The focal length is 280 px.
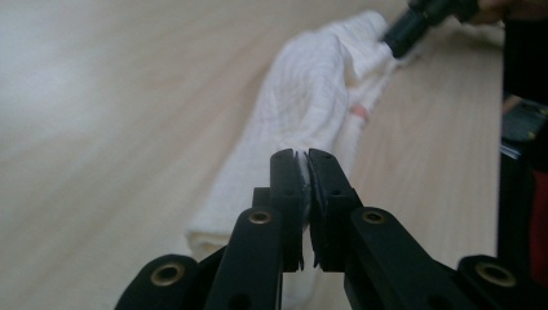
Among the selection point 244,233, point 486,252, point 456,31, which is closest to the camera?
point 244,233

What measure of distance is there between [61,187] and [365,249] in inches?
6.46

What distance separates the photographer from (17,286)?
12.4 centimetres

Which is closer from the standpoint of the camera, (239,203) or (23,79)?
(239,203)

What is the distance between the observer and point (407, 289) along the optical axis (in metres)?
0.048

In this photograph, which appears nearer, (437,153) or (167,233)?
(167,233)

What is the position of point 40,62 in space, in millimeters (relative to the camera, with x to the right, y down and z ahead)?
(-173, -69, 206)

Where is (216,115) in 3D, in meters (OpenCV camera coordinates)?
(-0.041, -0.028, 0.200)

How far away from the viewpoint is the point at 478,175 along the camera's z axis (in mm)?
200

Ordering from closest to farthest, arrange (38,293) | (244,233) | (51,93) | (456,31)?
(244,233), (38,293), (51,93), (456,31)

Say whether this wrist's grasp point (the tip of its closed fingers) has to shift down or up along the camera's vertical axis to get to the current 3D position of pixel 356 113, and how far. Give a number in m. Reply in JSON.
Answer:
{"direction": "up", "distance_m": 0.040}

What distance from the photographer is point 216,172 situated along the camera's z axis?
0.567ft

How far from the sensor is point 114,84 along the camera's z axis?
0.203 metres

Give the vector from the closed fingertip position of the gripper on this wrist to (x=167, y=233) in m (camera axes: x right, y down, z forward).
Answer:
(-0.066, 0.034, 0.033)

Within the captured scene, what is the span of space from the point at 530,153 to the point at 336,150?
41.3cm

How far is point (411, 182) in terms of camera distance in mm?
187

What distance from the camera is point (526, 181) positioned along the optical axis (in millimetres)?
283

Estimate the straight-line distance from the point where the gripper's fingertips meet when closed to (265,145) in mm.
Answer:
69

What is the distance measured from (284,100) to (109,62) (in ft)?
0.461

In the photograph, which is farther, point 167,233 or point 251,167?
point 251,167

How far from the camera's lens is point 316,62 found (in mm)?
210

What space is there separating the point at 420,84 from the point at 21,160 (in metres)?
0.303

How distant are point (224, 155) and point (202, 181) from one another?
0.023m

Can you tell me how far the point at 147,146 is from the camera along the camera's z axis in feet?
0.578

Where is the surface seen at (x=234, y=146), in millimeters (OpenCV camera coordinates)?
(-26, -6, 186)

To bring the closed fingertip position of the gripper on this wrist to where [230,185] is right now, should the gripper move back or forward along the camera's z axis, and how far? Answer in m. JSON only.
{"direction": "forward", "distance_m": 0.050}

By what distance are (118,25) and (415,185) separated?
27.6cm
